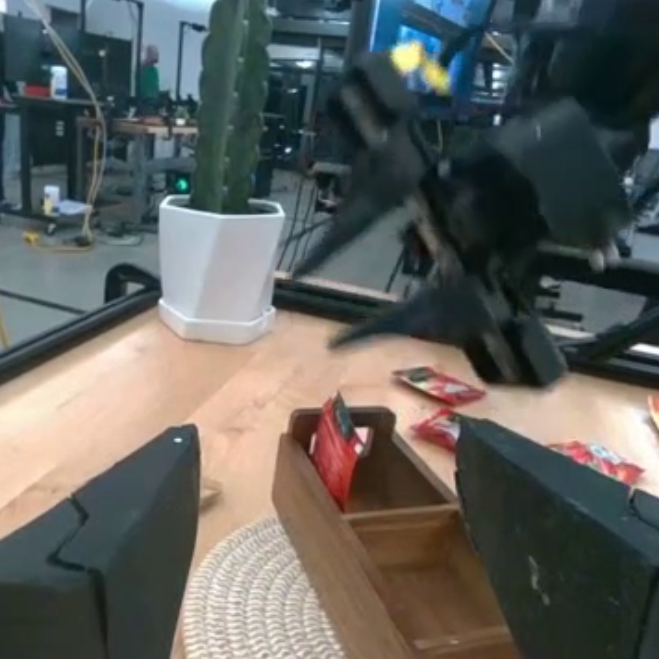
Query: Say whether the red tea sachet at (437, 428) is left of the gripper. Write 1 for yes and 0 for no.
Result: 0
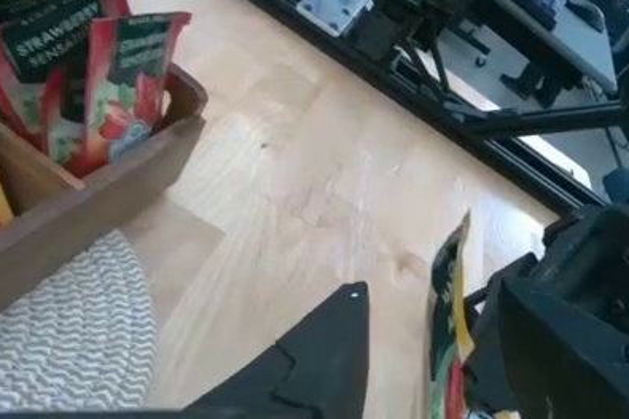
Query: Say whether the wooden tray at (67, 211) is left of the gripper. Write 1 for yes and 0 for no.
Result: 1
